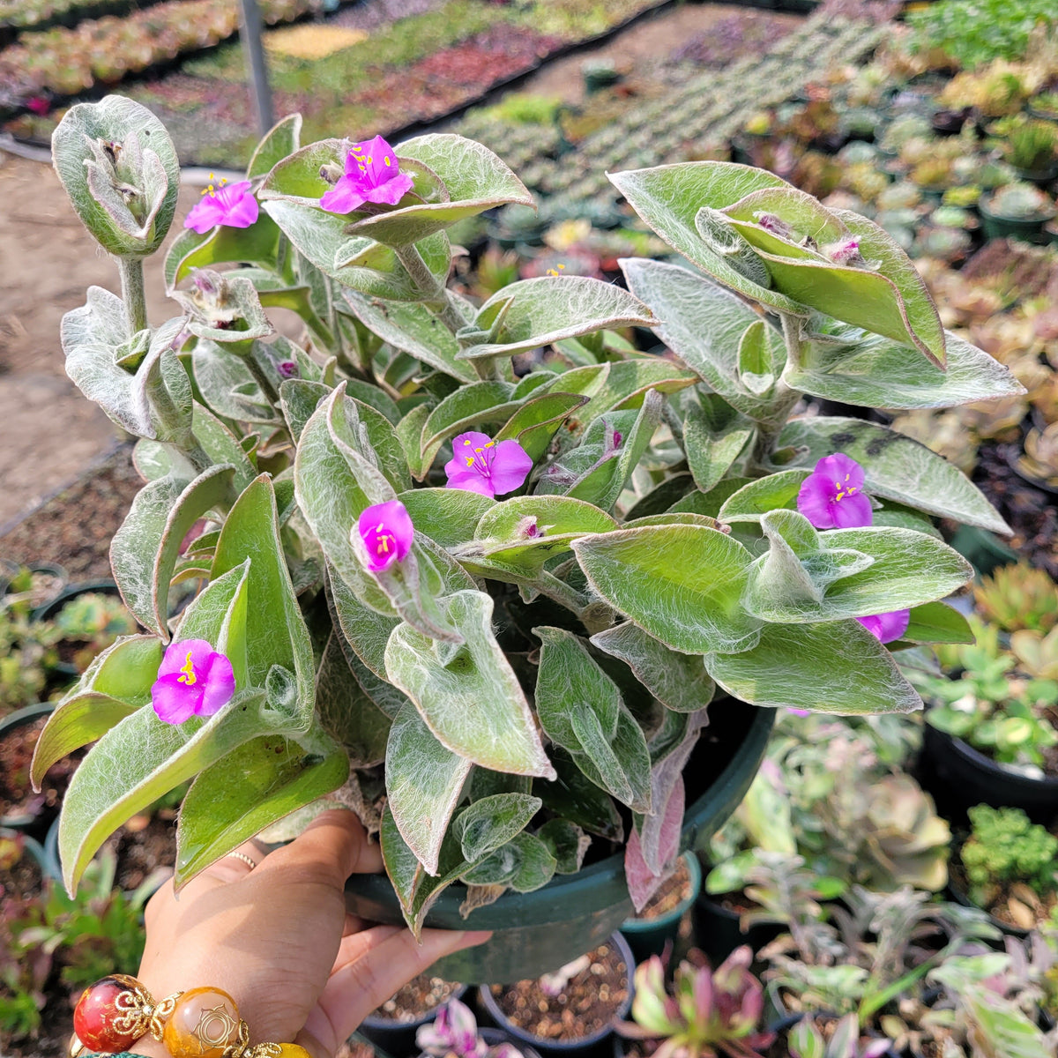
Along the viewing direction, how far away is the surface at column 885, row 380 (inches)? About 19.9 inches
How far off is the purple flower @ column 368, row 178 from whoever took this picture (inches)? About 18.3 inches
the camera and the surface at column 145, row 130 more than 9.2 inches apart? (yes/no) Yes
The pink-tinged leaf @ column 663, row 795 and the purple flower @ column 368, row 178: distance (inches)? About 9.8 inches
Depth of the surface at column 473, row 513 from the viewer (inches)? About 18.5 inches
